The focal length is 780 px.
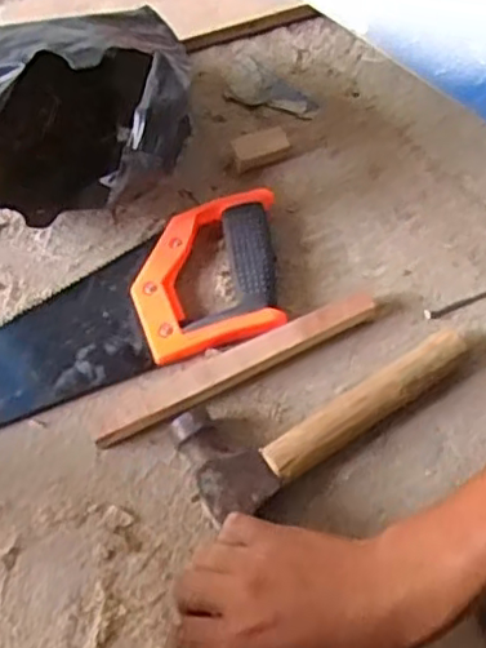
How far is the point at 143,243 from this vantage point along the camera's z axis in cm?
61.8

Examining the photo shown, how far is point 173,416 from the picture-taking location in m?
0.554

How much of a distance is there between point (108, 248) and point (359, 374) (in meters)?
0.223

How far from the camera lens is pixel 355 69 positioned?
0.721m

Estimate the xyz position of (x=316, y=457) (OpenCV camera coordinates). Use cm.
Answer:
(5.0, 8.7, 53.6)

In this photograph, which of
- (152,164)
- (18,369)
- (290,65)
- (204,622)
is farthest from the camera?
(290,65)

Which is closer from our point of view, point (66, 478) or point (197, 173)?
point (66, 478)

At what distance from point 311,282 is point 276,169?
0.111 meters

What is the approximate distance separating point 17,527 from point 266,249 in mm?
261

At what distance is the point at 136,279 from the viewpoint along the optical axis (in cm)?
60.2

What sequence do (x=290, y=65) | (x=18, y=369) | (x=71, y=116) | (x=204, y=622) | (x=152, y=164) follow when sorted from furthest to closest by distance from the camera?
1. (x=290, y=65)
2. (x=71, y=116)
3. (x=18, y=369)
4. (x=152, y=164)
5. (x=204, y=622)

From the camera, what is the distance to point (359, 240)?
2.088ft

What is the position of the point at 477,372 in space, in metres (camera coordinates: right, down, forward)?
(0.176, 0.035, 0.581)

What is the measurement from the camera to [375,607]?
418 mm

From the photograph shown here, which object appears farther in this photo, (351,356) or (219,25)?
(219,25)

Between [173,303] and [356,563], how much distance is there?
23.9 centimetres

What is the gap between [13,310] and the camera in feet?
2.003

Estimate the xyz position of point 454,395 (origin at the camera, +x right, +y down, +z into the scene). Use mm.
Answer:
(155, 51, 574)

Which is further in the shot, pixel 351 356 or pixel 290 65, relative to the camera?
pixel 290 65

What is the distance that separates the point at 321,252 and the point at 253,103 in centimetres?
16.9

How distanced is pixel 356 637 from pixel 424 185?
37.3 centimetres

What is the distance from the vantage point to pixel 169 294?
23.50 inches

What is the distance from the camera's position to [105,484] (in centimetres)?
54.9
